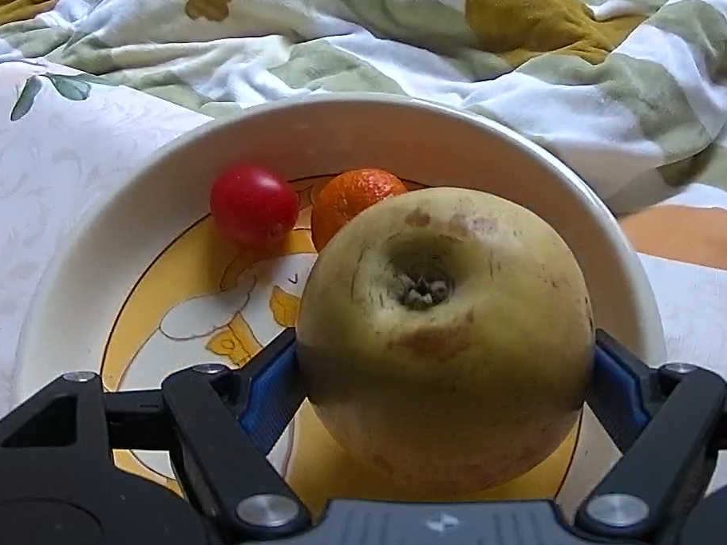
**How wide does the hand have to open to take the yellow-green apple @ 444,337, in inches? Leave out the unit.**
2.3

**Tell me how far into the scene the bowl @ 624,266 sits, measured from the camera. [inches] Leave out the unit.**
6.6

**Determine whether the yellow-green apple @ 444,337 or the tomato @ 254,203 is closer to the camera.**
yellow-green apple

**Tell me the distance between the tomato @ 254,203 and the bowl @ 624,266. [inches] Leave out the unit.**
4.8

